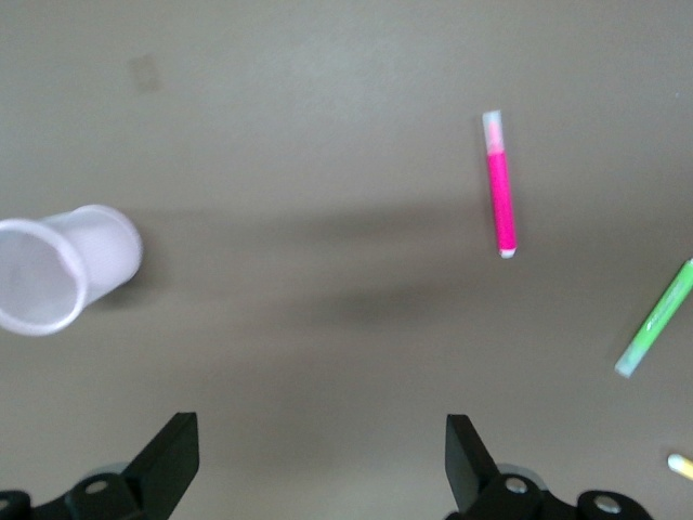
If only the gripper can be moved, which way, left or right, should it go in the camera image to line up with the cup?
Left.
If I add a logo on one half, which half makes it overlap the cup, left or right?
Left.
